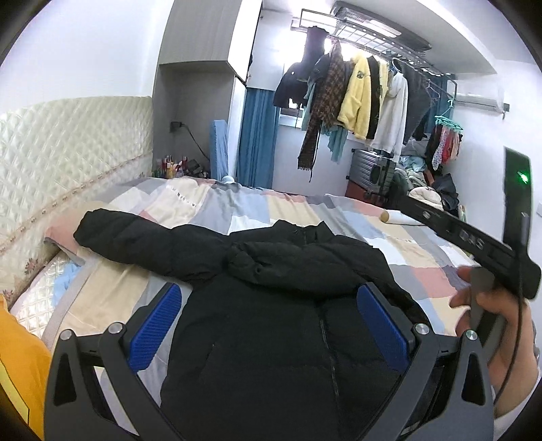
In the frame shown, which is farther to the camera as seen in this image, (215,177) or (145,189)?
(215,177)

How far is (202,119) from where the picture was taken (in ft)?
4.448

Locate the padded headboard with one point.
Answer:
[68, 153]

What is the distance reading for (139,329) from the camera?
2.57 inches

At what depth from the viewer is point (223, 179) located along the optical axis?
1369mm

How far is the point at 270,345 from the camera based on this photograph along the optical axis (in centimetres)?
31.6

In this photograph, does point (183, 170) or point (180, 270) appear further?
point (183, 170)

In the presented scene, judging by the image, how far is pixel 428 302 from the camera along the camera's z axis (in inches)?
19.17

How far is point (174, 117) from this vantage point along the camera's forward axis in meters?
1.306

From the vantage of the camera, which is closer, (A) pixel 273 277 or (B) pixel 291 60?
(A) pixel 273 277

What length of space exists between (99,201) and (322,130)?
1909 millimetres

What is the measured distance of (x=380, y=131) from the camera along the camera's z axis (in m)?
1.446

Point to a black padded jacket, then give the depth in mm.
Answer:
[271, 339], 328 mm

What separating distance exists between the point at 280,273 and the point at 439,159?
6.592 feet

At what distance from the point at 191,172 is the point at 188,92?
646 millimetres

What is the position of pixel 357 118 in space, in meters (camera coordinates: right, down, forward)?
(0.630, -0.741, 1.245)

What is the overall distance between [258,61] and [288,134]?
919mm

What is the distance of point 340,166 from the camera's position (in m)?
2.410

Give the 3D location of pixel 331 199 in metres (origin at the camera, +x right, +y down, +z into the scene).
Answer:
(0.344, -0.127, 1.098)
